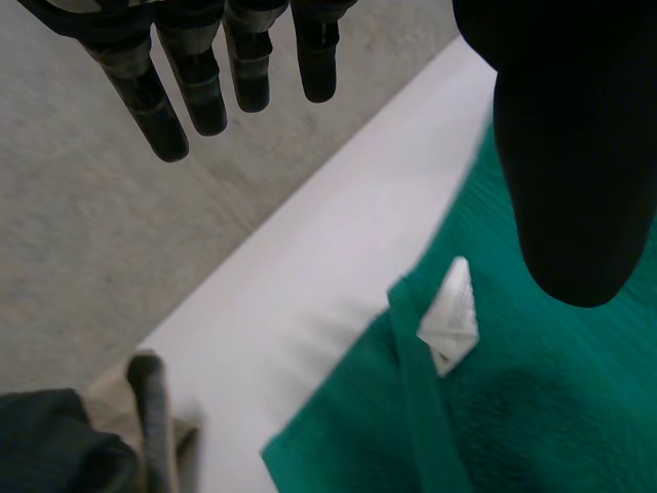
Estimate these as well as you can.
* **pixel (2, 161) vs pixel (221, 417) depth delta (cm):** 20.0
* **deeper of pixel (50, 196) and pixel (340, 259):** pixel (50, 196)
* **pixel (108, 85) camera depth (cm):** 55.9
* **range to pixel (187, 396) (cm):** 36.8
